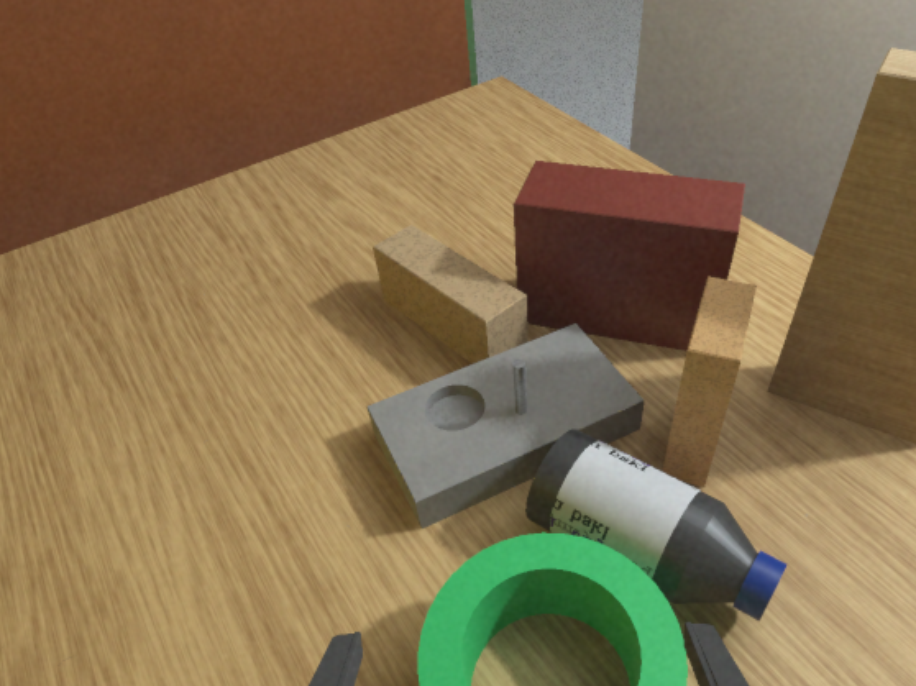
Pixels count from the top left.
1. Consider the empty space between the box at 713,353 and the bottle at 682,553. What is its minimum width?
~2.2 cm
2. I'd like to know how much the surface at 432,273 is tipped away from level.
~1°
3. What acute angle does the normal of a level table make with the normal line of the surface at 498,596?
~89°
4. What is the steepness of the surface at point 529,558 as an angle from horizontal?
~0°
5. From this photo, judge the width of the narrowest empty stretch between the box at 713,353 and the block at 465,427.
~2.0 cm
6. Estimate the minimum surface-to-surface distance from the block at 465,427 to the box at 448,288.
~0.7 cm
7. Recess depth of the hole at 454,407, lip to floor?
~1.0 cm
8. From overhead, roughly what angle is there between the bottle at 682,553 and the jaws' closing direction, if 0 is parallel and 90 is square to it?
~36°
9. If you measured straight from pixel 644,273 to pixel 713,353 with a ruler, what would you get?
~12.4 cm
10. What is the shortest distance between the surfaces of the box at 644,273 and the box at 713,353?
~4.9 cm
